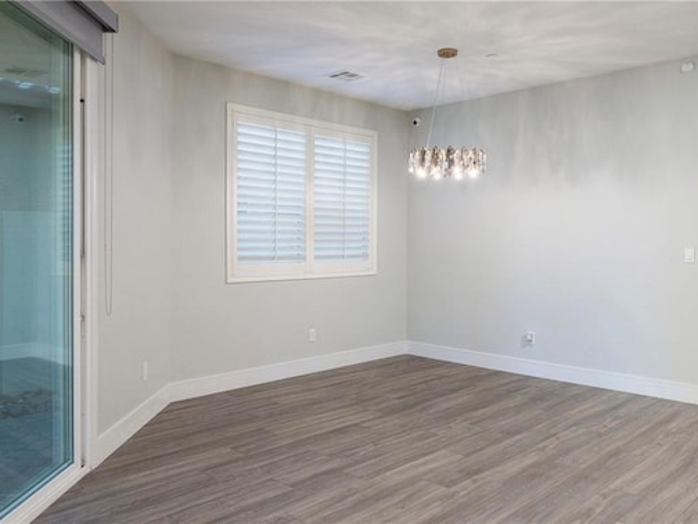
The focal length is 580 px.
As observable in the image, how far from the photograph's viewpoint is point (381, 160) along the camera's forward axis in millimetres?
6725

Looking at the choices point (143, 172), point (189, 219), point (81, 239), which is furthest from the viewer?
point (189, 219)

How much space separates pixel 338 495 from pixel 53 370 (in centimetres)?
166

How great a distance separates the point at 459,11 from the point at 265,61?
74.6 inches

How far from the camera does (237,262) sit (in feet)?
17.6

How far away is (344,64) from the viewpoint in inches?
200

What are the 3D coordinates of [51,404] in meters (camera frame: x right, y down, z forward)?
(-1.58, 0.76, 3.15)

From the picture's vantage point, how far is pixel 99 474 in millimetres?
3339

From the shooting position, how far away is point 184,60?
4976mm

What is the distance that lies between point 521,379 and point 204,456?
3313mm

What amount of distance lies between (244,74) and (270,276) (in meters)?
1.90

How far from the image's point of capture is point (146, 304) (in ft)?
14.1

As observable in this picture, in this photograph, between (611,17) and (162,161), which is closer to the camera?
(611,17)

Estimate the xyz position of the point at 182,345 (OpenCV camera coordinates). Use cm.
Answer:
(-142, 72, 500)

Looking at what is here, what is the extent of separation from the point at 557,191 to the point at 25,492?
488 cm

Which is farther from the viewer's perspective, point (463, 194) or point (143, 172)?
point (463, 194)

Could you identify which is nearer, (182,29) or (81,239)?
(81,239)

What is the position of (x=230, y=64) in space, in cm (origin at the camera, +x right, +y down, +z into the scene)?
(-104, -174, 516)

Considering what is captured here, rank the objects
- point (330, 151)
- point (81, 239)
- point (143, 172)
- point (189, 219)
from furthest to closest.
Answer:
1. point (330, 151)
2. point (189, 219)
3. point (143, 172)
4. point (81, 239)

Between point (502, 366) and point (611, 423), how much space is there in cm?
183

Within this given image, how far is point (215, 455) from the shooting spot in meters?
3.67

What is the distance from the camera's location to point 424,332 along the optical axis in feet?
22.5

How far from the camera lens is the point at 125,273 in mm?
3938
